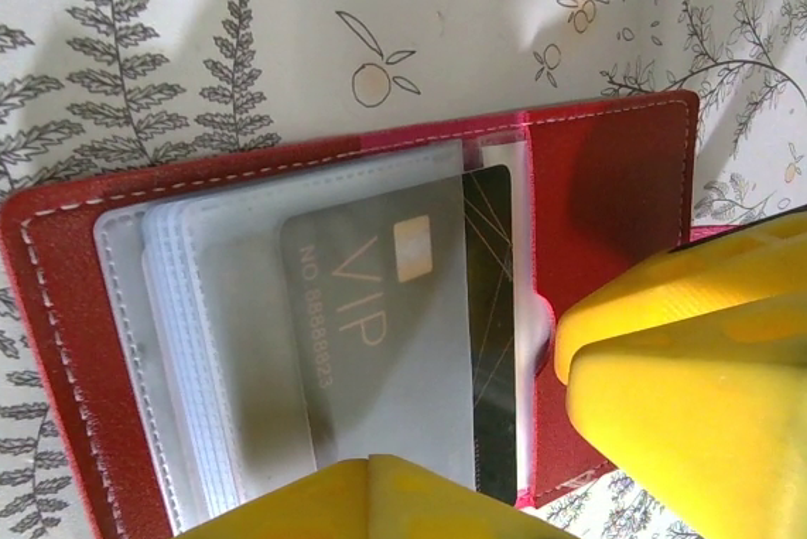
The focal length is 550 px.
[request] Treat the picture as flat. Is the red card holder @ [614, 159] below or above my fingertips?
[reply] above
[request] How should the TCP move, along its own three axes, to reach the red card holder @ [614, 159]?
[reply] 62 millimeters right; 40 millimeters up; 68 millimeters forward
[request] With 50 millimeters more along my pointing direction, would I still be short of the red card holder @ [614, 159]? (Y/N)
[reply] Y
